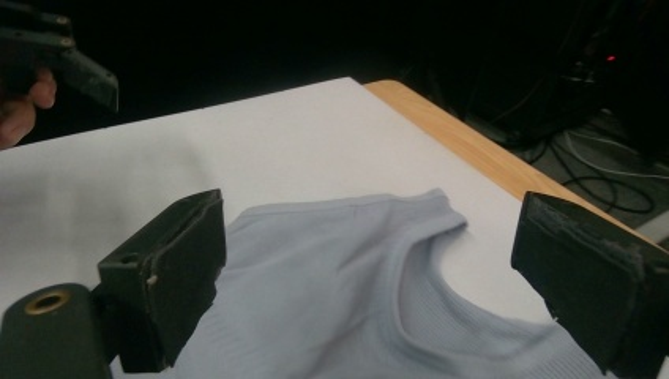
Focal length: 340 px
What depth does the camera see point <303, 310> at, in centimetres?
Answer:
22.5cm
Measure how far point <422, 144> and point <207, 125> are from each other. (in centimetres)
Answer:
28.4cm
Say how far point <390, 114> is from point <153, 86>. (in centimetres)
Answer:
48.8cm
